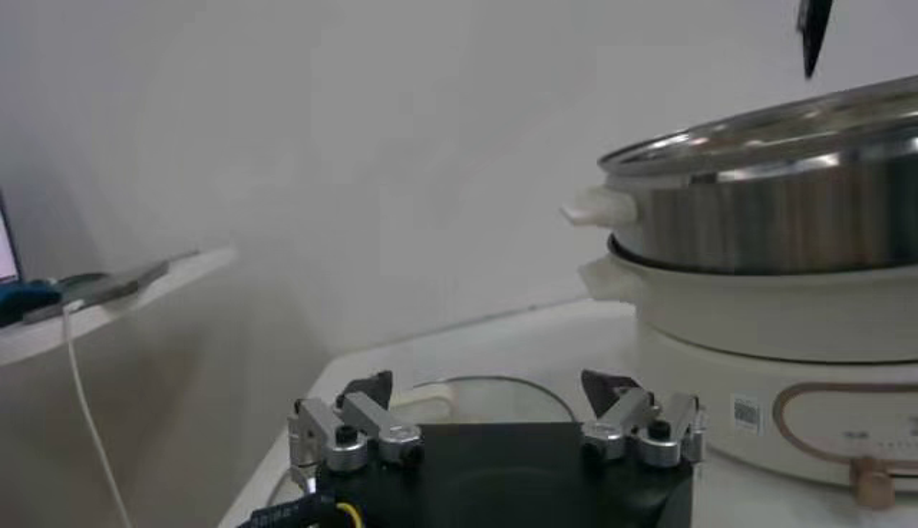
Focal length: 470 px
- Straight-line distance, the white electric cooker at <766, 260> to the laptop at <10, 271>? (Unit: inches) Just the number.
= 34.8
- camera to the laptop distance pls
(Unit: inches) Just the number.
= 25.6
